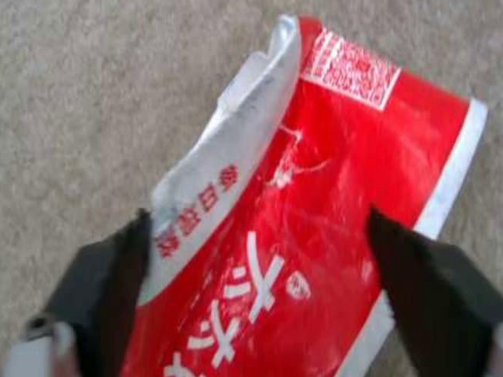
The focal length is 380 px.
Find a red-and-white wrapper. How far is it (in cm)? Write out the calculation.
Location: (264, 321)
Opposite edges: (152, 209), (390, 328)
Span in pixels = sqrt((390 - 152)**2 + (328 - 209)**2) = 266 px
True span ~ 8.9 cm
Distance from the camera = focal length * true span / span in pixels = 380 * 8.9 / 266 = 12.7 cm
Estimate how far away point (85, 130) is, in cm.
20.9
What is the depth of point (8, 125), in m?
0.229
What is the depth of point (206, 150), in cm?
13.9
